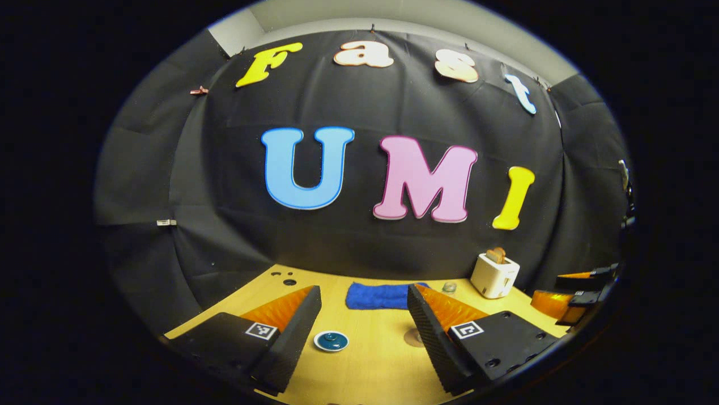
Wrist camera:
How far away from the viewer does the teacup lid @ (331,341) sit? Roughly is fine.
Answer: around 29 centimeters
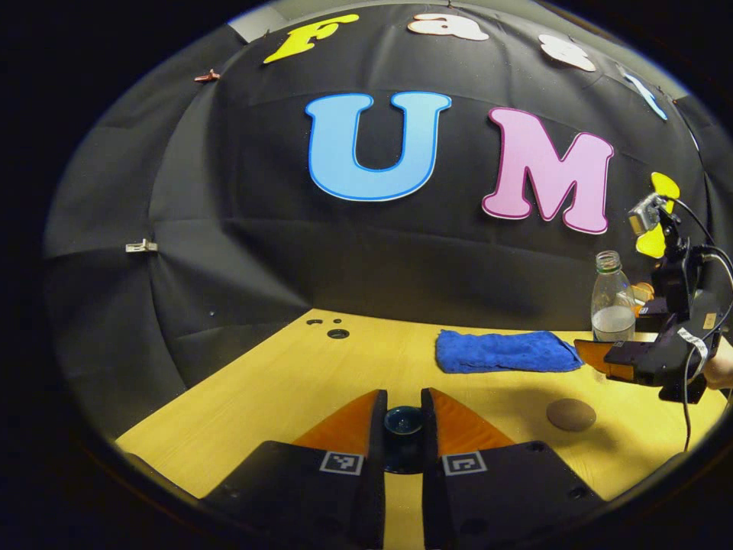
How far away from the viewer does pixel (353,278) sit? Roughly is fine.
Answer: around 61 centimeters
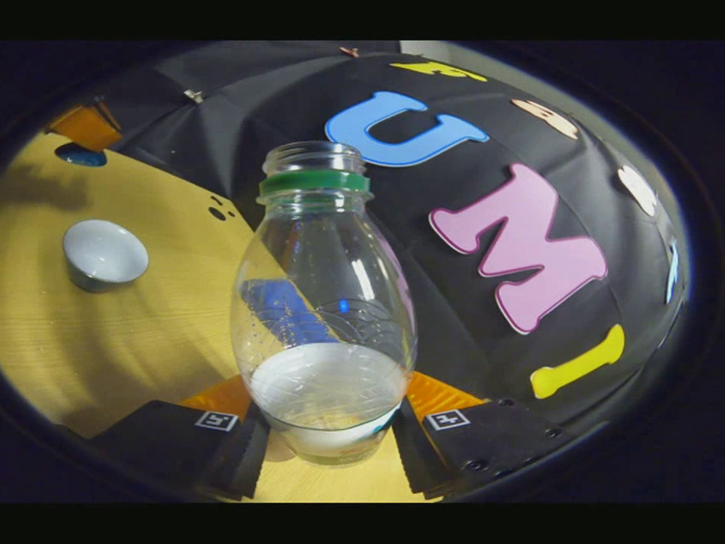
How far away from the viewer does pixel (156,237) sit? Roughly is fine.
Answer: around 21 centimeters
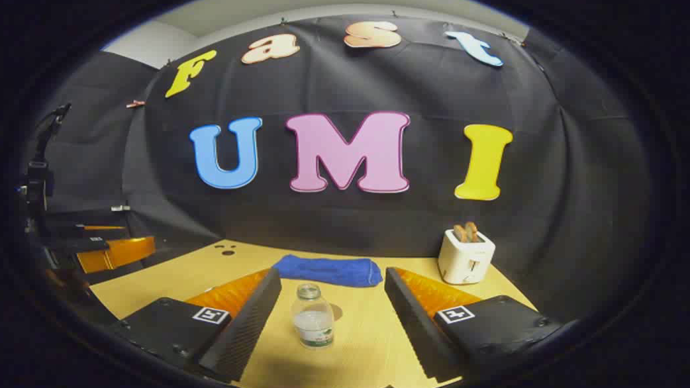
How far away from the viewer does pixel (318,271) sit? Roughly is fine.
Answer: around 63 centimeters
